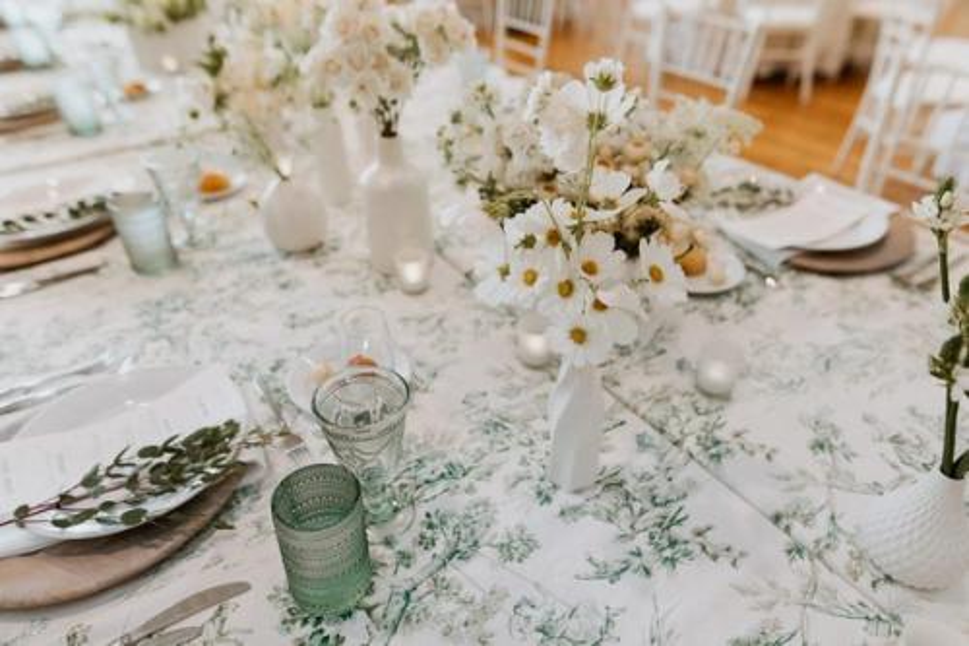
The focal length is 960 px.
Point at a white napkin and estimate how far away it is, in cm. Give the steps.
Position in the image: (799, 222)
Opposite edges: (729, 233), (865, 210)
Size in the image = sqrt((865 - 729)**2 + (233 - 210)**2) = 138 px
Actual size ~ 19.0 cm
Depth = focal length * actual size / size in the image = 960 * 19.0 / 138 = 132.2 cm
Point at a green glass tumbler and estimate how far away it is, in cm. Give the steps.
Position in the image: (322, 538)
Opposite edges: (312, 466), (334, 617)
Size in the image = sqrt((334 - 312)**2 + (617 - 466)**2) = 153 px
Actual size ~ 13.5 cm
Depth = focal length * actual size / size in the image = 960 * 13.5 / 153 = 84.7 cm
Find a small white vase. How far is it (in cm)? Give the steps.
Position in the image: (394, 206)
Opposite edges: (390, 138), (392, 272)
Size in the image = sqrt((392 - 390)**2 + (272 - 138)**2) = 134 px
Actual size ~ 17.5 cm
Depth = focal length * actual size / size in the image = 960 * 17.5 / 134 = 125.4 cm
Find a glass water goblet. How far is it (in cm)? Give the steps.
Position in the image: (367, 431)
Opposite edges: (353, 367), (386, 520)
Size in the image = sqrt((386 - 353)**2 + (520 - 367)**2) = 157 px
Actual size ~ 15.2 cm
Depth = focal length * actual size / size in the image = 960 * 15.2 / 157 = 92.9 cm
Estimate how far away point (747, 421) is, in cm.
104.2
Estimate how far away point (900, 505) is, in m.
0.87
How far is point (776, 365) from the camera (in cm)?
112.2
